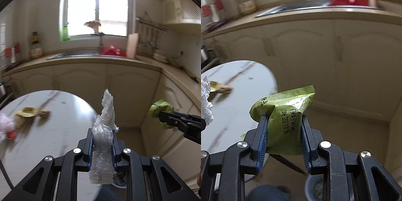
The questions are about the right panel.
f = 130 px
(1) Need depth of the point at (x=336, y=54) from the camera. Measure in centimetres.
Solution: About 69.2 centimetres
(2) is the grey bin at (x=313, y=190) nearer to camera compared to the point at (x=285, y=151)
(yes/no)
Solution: No
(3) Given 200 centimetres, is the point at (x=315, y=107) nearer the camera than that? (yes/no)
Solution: Yes
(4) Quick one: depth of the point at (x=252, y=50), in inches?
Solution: About 36.6 inches
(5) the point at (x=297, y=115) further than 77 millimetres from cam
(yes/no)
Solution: Yes
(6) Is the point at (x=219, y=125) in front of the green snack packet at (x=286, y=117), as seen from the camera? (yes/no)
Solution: No
